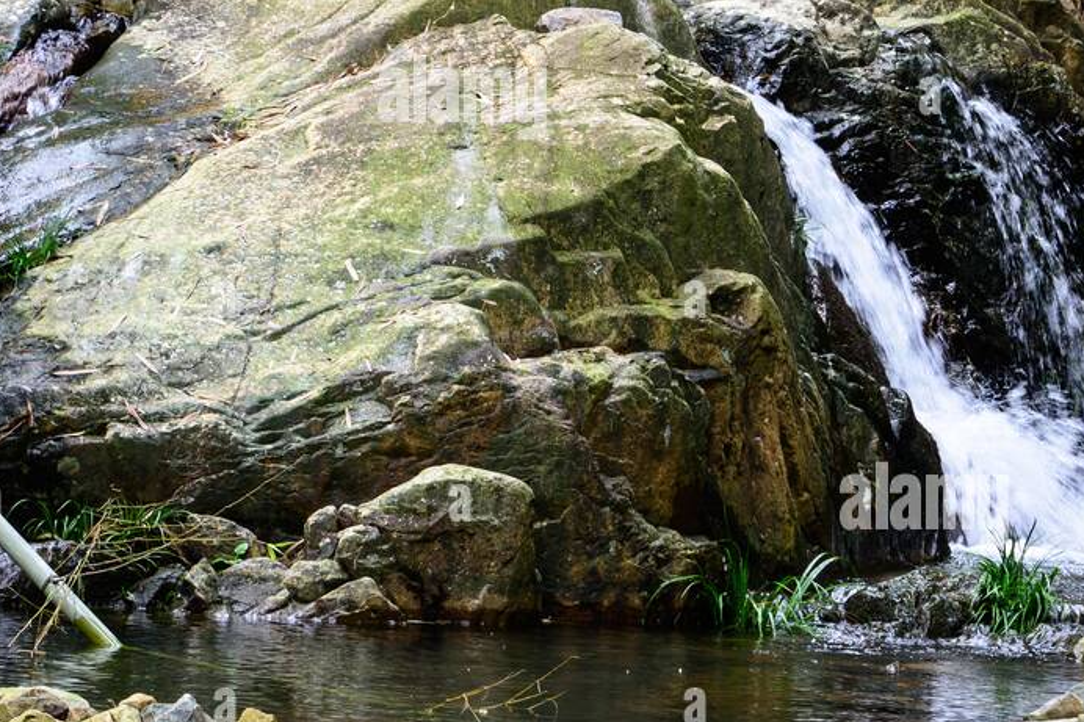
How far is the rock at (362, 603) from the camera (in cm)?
591.4
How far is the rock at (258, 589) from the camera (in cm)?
607.0
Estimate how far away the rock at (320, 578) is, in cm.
597.7
